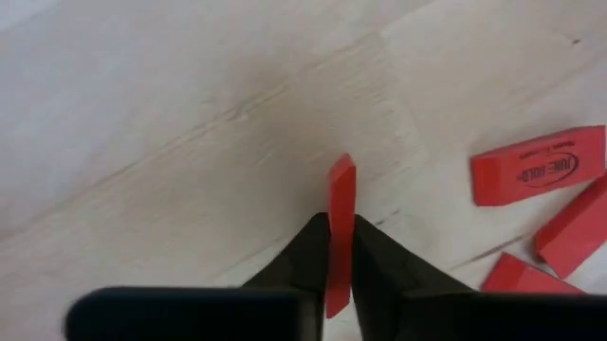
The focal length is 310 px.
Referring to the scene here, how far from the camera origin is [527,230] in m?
0.12

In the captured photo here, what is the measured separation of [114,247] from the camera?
101 millimetres

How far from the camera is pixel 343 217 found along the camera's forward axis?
3.74 inches

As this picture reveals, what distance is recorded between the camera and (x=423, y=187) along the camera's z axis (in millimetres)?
111

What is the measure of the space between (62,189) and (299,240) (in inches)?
2.98

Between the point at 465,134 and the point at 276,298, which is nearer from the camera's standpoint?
the point at 276,298

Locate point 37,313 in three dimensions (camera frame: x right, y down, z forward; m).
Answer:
(-0.090, 0.047, 0.102)

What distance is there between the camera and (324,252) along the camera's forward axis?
75mm

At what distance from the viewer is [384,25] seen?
0.10m

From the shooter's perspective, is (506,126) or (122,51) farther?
(506,126)

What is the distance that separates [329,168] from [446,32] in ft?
0.19

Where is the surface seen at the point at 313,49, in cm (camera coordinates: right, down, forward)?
(0.2, -3.8, 9.5)

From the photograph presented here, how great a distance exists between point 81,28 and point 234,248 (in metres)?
0.08

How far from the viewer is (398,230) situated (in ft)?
0.38

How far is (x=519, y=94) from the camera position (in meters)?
0.11

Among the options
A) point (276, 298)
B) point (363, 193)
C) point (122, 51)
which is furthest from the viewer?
point (363, 193)

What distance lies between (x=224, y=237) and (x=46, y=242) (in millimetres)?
56

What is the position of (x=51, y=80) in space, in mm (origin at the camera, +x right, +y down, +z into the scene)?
(-73, -27, 87)

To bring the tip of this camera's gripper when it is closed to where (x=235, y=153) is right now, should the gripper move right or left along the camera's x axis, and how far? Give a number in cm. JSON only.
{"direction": "left", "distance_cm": 3.3}

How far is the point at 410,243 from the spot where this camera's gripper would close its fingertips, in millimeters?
31

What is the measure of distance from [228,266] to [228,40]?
75 millimetres

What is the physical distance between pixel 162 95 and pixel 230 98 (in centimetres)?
2.0

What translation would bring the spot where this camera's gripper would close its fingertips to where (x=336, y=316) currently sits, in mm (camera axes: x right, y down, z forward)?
(2, 37, 10)

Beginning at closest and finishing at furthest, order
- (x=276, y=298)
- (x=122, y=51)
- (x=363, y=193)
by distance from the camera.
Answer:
(x=276, y=298)
(x=122, y=51)
(x=363, y=193)

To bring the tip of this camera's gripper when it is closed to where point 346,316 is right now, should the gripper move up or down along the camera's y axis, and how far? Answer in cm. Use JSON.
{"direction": "down", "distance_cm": 3.7}

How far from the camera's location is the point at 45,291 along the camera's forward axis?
0.10 meters

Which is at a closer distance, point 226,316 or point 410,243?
point 226,316
